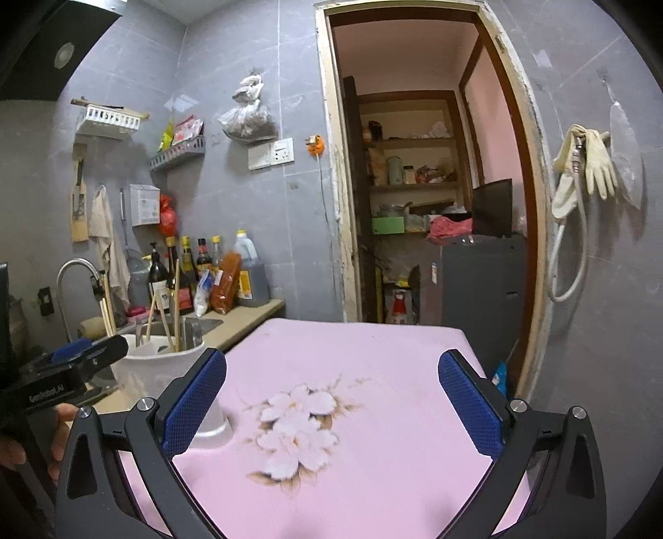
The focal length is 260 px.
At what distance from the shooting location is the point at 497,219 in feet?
3.562

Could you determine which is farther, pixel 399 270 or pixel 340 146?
pixel 399 270

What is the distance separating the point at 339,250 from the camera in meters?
0.801

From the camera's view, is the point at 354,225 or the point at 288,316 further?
the point at 288,316

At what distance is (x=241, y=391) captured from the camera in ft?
1.170

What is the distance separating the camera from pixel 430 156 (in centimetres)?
180.4

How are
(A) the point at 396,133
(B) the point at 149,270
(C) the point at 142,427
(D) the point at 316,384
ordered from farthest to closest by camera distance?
1. (A) the point at 396,133
2. (B) the point at 149,270
3. (D) the point at 316,384
4. (C) the point at 142,427

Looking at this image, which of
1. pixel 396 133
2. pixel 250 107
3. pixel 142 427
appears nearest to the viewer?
pixel 142 427

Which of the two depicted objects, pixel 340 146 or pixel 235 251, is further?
pixel 235 251

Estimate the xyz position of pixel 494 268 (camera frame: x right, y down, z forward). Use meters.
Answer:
(0.770, -0.037, 1.009)

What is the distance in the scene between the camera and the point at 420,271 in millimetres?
1497

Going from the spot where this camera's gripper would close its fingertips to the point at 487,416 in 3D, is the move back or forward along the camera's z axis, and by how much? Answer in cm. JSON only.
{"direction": "back", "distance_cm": 6.8}

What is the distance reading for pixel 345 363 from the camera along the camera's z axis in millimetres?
421

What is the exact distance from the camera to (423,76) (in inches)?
59.95

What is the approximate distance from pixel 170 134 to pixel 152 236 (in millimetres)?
431

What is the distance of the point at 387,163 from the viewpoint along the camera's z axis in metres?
1.873

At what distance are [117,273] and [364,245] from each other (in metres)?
1.291

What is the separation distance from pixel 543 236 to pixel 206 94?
1.406 meters

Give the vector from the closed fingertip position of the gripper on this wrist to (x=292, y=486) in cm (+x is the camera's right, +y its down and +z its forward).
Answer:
(-3.7, 16.9, 5.6)

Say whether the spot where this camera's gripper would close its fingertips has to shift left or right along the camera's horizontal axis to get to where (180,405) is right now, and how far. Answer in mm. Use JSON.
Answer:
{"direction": "left", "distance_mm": 50}

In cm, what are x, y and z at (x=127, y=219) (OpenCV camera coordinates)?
(-75.9, -21.7, 71.9)

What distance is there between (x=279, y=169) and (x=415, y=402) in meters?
0.769

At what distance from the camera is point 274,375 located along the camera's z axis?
39.9 centimetres

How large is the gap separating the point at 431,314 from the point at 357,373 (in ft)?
3.402

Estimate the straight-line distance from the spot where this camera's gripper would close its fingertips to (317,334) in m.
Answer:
0.424

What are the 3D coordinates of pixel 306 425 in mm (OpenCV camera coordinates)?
(-28, 184, 278)

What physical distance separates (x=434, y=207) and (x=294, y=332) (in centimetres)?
167.1
